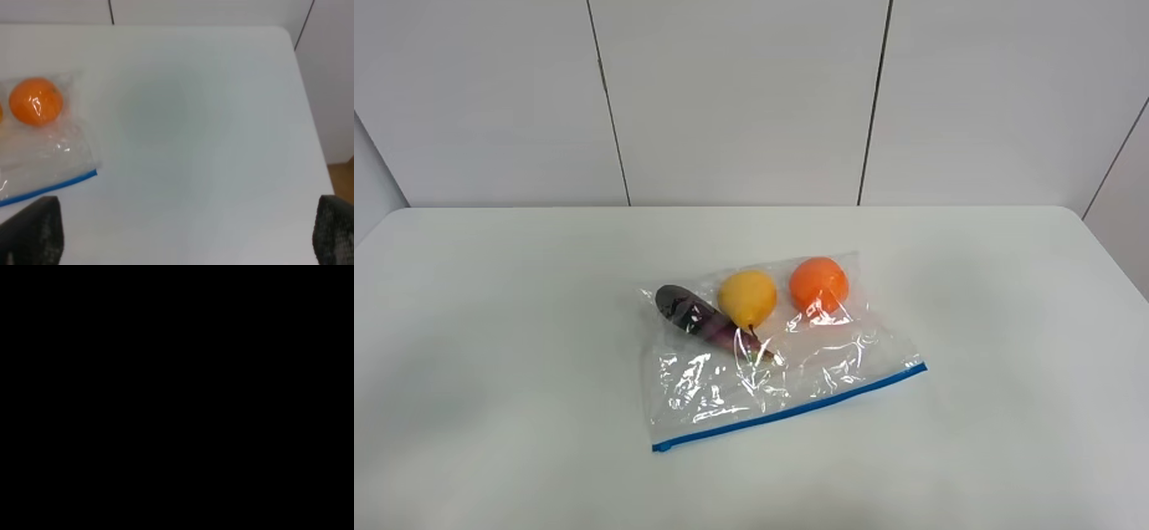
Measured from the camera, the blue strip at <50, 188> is 45 cm away.
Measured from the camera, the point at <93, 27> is 67 cm away.
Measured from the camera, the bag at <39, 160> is 48 cm away.
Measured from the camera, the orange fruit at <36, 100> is 48 cm away.
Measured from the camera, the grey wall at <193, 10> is 65 cm away.
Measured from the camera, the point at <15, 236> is 8 cm away.
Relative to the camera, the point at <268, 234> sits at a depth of 44 cm.
